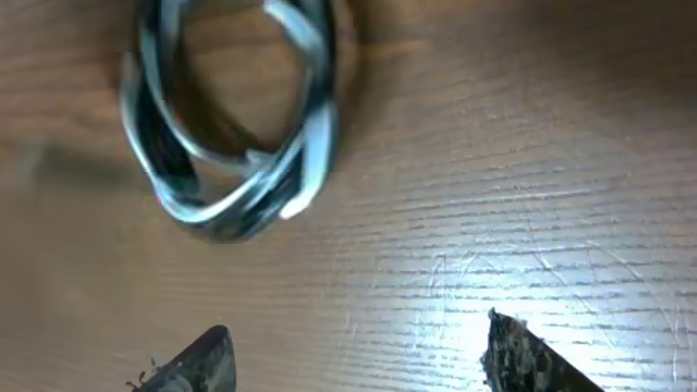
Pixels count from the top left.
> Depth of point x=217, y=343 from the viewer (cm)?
9.0 cm
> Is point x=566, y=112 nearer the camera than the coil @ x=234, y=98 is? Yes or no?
yes
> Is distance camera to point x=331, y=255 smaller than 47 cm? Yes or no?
yes
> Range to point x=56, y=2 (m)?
0.257 m
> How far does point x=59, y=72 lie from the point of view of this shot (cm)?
26.7 cm
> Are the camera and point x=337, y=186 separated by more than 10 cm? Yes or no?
yes
